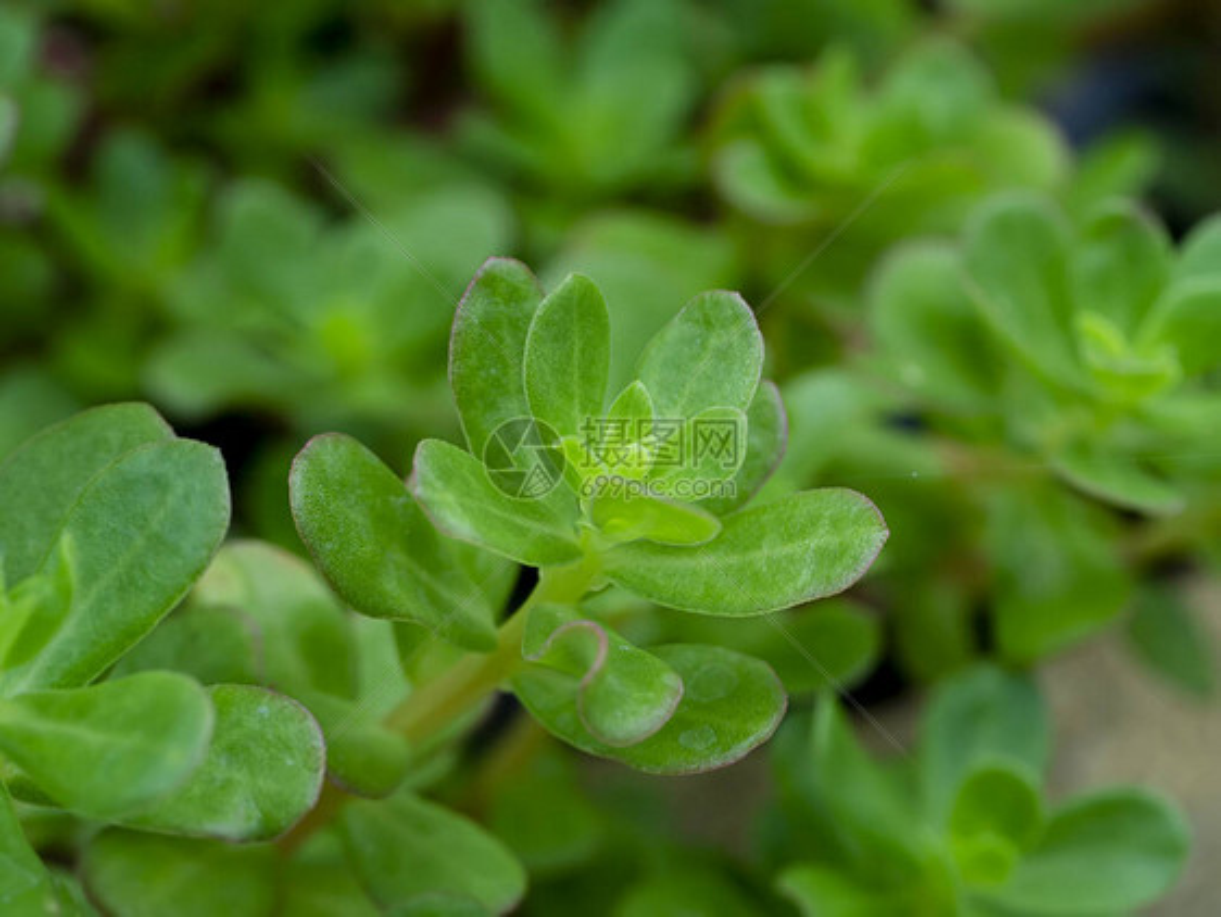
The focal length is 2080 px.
(1) What does the green stem at (459, 685) measure across? Use mm. Answer in a sentence.
Solution: To grasp the green stem at (459, 685), the gripper must open about 4 mm.
(2) What does the rosette of leaves at (587, 529) measure across? Use mm. Answer in a sentence.
Solution: To grasp the rosette of leaves at (587, 529), the gripper must open about 42 mm.
(3) How long is it, the green leaf at (759, 557)? Use mm. Answer in a sentence.
Solution: End to end, the green leaf at (759, 557) spans about 21 mm.
(4) The rosette of leaves at (587, 529) is how far from the green stem at (459, 685)? Use mm. Answer in a sentence.
Solution: In the real scene, the green stem at (459, 685) and the rosette of leaves at (587, 529) are separated by 21 mm, point to point.
(5) Let me know the depth of the rosette of leaves at (587, 529). Use mm. Answer in a sentence.
Solution: The distance from the camera to the rosette of leaves at (587, 529) is 165 mm.
